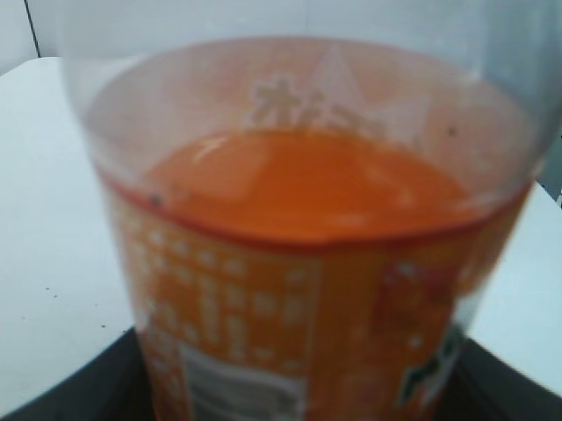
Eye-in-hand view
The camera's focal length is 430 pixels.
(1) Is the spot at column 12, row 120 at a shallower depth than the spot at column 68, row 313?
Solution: No.
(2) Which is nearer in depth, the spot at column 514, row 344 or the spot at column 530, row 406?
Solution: That would be the spot at column 530, row 406.
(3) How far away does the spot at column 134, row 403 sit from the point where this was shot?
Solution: 8.0 cm from the camera.
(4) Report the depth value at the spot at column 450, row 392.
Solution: Its depth is about 8.1 cm.
